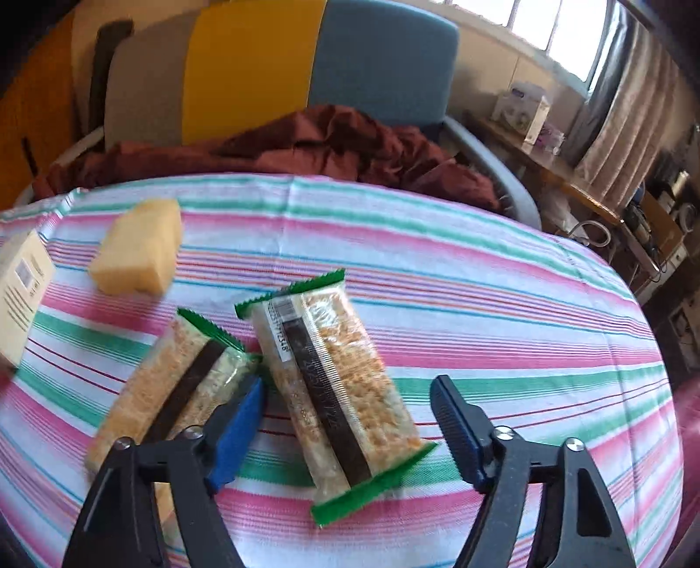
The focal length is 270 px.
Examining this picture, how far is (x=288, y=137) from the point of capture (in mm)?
309

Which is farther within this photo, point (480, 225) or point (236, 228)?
point (480, 225)

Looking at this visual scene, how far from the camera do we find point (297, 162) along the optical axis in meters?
0.289

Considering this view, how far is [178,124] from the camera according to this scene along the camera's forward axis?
0.531 meters

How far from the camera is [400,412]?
9.9 cm

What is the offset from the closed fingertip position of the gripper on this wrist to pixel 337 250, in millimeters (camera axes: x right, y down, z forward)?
(-9, -75, 52)

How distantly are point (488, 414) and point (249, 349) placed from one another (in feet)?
0.441

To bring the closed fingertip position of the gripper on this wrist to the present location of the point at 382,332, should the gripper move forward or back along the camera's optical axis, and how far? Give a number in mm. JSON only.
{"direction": "forward", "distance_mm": 20}

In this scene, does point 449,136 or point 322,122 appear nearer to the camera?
point 322,122

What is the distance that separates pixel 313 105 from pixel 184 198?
1.807 feet

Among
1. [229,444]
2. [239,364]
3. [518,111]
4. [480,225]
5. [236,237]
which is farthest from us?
[518,111]

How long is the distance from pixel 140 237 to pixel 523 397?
251 mm

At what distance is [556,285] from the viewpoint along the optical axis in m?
0.211

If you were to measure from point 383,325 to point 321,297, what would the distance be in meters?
0.046

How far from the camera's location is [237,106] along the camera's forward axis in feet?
1.726

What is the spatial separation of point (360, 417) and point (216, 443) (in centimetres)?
5.3

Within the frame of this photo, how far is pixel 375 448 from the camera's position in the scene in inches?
3.52

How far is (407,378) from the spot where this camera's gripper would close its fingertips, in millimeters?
30

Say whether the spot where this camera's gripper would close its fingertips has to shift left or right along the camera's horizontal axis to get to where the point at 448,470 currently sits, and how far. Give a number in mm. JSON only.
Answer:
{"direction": "right", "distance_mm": 48}

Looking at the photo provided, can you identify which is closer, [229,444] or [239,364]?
[229,444]

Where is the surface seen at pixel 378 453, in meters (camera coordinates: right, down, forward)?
(0.011, 0.054, 0.088)

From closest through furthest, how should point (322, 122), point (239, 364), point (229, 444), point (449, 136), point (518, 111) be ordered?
point (229, 444) < point (239, 364) < point (322, 122) < point (449, 136) < point (518, 111)

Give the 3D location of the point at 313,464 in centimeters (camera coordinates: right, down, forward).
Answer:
(-1.3, 5.7, 8.5)

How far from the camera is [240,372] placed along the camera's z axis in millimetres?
104

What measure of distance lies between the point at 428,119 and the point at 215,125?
0.587 m

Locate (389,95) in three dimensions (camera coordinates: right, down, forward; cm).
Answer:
(10.5, -54.6, 53.2)

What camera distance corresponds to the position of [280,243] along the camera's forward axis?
6.96 inches
